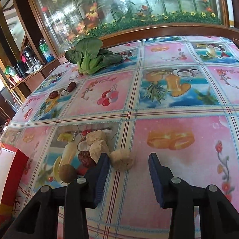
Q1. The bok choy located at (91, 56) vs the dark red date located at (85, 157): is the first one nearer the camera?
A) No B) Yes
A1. A) No

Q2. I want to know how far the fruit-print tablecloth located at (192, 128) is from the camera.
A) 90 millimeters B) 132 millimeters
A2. B) 132 millimeters

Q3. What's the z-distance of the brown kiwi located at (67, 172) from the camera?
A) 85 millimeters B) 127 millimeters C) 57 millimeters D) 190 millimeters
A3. B) 127 millimeters

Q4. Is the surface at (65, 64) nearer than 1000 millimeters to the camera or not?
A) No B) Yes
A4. B) Yes

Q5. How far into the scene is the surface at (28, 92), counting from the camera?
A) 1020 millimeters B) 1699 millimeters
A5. B) 1699 millimeters

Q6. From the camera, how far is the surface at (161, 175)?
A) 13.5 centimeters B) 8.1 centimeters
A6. B) 8.1 centimeters

